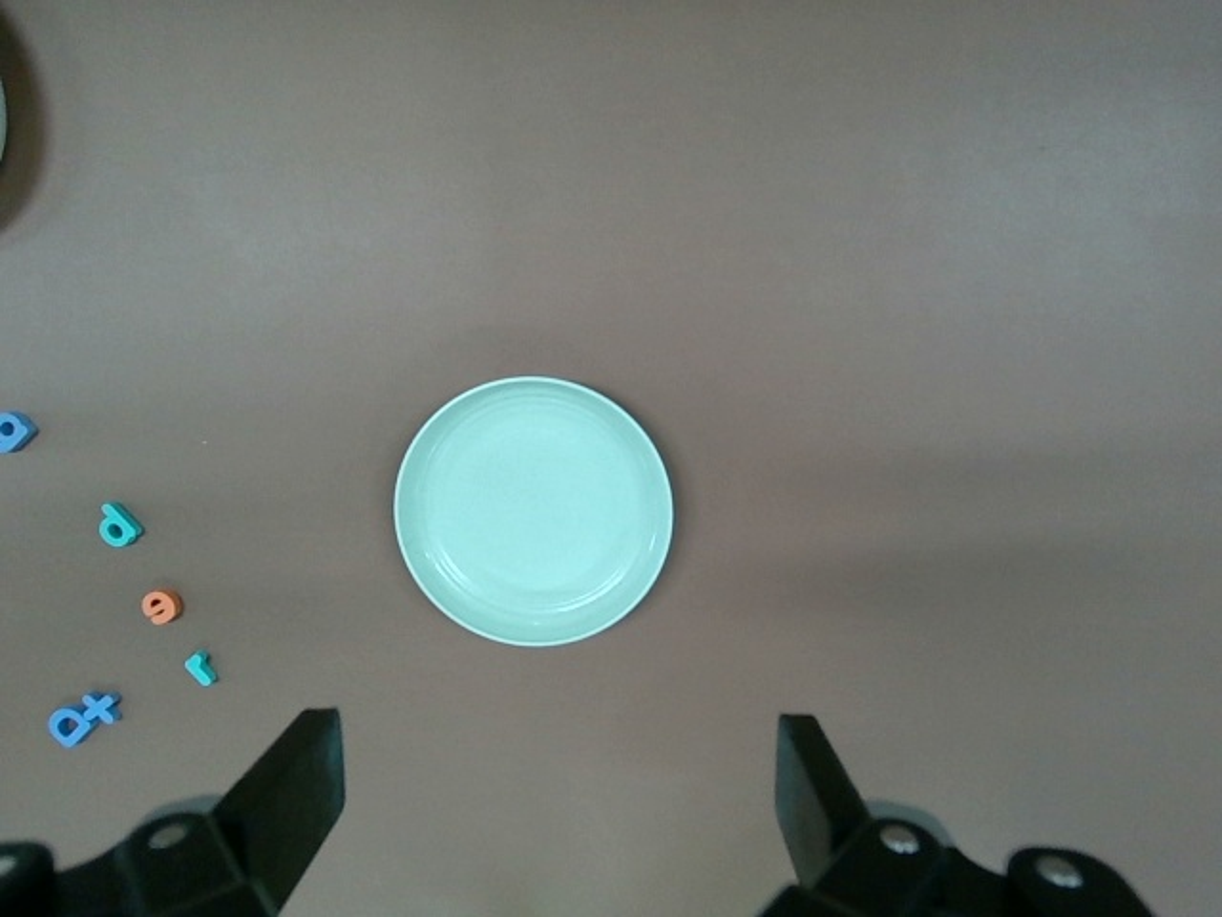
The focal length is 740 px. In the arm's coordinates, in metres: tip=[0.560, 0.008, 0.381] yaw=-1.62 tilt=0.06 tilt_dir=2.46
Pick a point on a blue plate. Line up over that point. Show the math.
Blue plate: pixel (531, 491)
Where the gripper would land: (614, 458)
Offset right in the picture ≈ -0.062 m
Offset up in the picture ≈ -0.024 m
Picture right, in the arm's axes = (cos(yaw), sin(yaw)) = (cos(-1.62), sin(-1.62)) = (-0.049, -0.999)
Picture up, in the arm's axes = (-sin(yaw), cos(yaw)) = (0.999, -0.049)
Move = offset right × picture right + offset up × picture up = -0.062 × (-0.049, -0.999) + (-0.024) × (0.999, -0.049) = (-0.021, 0.063) m
Target = tip + move = (0.560, 0.008) + (-0.021, 0.063) = (0.539, 0.071) m
Distance to move = √((-0.021)² + 0.063²) = 0.066 m
Lined up before the move (within 0.02 m)? 0.066 ≥ 0.02, so no
